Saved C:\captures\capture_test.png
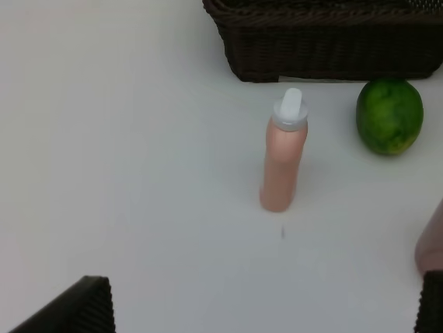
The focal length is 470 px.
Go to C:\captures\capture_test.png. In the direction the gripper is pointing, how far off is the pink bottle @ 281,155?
24.1 cm

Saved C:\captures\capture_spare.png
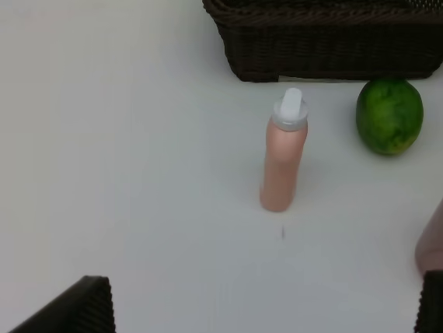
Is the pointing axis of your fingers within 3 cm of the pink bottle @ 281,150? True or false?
false

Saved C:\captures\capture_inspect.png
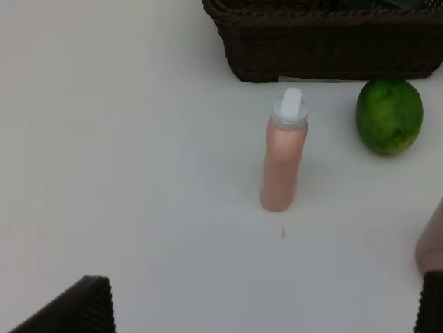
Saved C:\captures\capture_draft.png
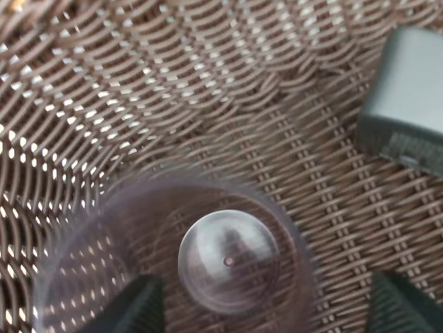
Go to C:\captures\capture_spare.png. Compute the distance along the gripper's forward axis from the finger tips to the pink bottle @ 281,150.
24.0 cm

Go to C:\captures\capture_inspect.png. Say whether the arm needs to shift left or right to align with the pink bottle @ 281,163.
right

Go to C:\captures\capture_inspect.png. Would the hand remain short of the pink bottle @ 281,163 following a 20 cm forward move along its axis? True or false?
true

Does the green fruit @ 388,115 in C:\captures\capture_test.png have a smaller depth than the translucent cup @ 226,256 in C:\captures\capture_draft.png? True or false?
false

